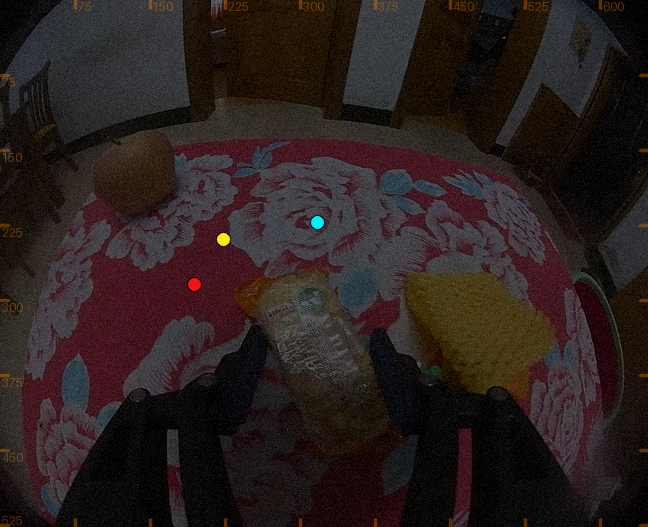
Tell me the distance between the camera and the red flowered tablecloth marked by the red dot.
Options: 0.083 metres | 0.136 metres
0.136 metres
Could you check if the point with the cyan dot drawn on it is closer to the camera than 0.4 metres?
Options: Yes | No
Yes
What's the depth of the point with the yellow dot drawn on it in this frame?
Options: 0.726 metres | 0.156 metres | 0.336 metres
0.156 metres
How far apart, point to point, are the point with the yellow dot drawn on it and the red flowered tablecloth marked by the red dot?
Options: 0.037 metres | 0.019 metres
0.037 metres
